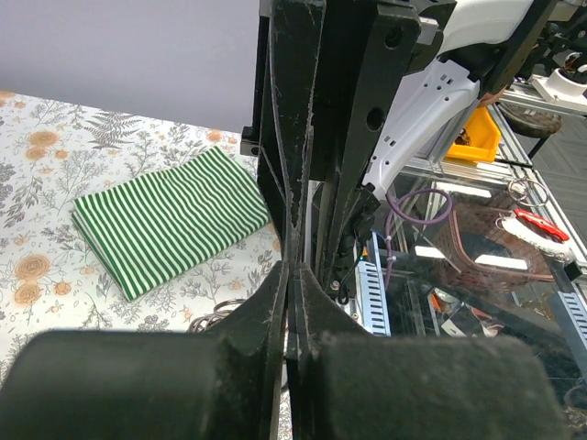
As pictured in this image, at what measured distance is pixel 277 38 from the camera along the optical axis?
14.3 centimetres

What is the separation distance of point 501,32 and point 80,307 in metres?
0.598

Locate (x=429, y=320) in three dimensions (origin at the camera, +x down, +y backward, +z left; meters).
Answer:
(0.147, -0.546, -0.206)

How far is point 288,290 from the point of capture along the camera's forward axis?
0.388ft

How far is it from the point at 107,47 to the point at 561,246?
3.209 feet

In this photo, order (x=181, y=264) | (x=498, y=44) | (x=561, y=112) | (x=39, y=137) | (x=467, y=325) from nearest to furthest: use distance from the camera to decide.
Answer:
(x=498, y=44) → (x=181, y=264) → (x=467, y=325) → (x=39, y=137) → (x=561, y=112)

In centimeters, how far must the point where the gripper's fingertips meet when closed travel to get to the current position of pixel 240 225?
43.7

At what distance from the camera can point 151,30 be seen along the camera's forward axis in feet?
2.139

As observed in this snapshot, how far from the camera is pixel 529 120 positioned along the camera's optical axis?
1.424 metres

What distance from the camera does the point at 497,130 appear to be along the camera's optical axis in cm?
83.0

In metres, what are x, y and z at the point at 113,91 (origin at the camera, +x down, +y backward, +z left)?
(-0.279, -0.739, 0.381)

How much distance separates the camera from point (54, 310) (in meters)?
0.444

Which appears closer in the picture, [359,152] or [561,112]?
[359,152]

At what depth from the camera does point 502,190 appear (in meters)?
0.816

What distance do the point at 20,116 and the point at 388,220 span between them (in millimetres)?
712

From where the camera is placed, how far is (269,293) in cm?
10.3

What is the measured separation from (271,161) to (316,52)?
0.196ft

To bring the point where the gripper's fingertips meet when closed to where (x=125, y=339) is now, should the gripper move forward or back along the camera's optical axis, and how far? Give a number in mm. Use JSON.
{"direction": "back", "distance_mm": 116}

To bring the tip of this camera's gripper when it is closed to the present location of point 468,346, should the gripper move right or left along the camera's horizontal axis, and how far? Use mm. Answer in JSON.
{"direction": "right", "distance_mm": 20}

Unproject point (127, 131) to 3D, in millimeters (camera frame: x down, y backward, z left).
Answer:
(-181, -689, 328)

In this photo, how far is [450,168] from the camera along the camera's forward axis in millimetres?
832

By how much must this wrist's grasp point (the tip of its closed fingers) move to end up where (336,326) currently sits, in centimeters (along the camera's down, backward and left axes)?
(0.4, 7.0, -1.3)

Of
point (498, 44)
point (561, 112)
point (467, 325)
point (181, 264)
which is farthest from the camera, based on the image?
point (561, 112)

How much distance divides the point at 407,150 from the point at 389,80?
13.27 inches

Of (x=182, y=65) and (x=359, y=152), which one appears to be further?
(x=182, y=65)

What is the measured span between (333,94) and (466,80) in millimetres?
366
